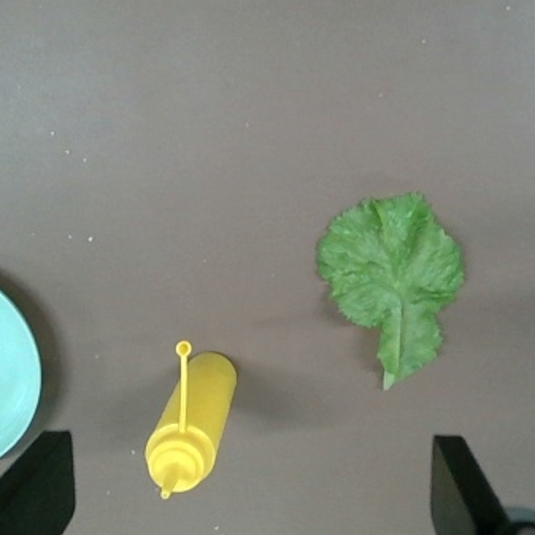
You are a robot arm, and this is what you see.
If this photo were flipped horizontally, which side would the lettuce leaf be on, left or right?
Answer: left
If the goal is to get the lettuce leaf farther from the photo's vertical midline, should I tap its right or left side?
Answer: left
